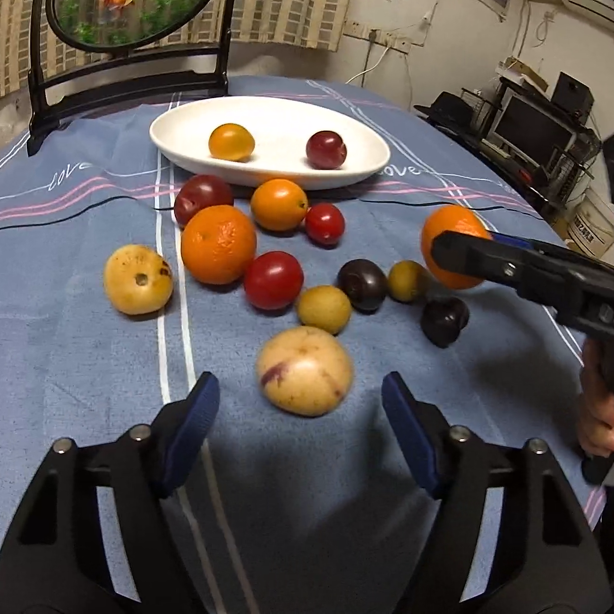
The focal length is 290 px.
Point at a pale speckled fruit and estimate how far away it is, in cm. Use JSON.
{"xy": [303, 370], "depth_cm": 11.0}
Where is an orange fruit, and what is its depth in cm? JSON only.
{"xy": [219, 239], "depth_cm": 14.4}
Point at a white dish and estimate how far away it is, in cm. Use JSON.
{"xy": [279, 124], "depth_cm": 33.0}
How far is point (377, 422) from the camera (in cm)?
12.7
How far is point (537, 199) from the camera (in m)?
0.78
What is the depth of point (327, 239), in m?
0.19
